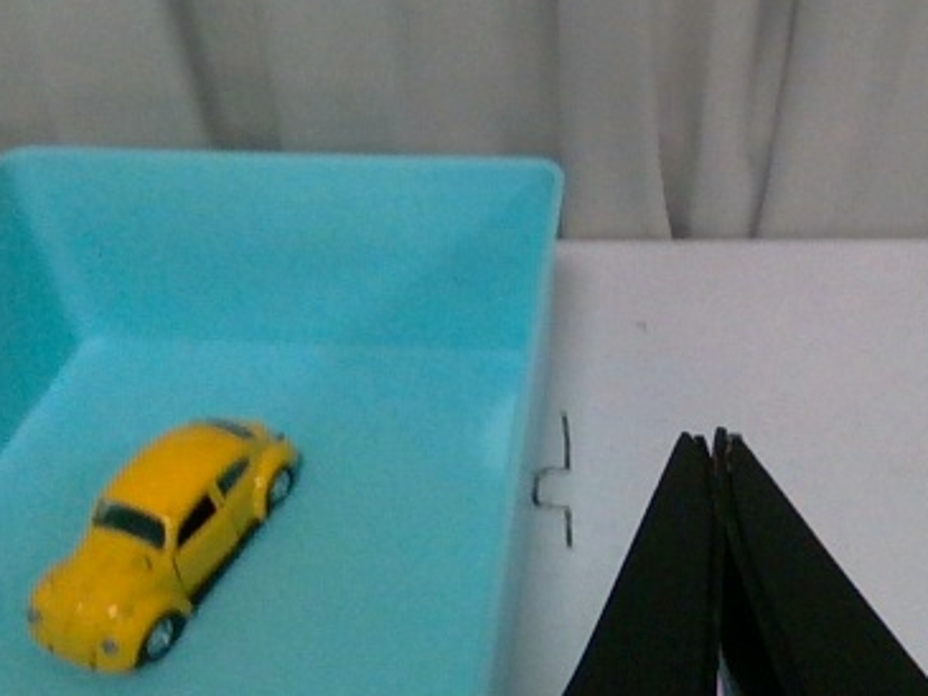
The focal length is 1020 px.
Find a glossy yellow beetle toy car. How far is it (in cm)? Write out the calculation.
Position in the image: (110, 608)
Edge pixels: (103, 496), (212, 579)
Size in pixels = sqrt((212 - 103)**2 + (579 - 496)**2) = 137 px
Real size ~ 4.8 cm
Depth = focal length * real size / size in pixels = 1020 * 4.8 / 137 = 35.7 cm
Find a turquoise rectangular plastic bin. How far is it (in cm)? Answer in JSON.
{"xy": [95, 301], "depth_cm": 47.2}
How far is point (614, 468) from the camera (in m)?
0.427
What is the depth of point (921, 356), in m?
0.490
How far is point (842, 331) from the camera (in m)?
0.503
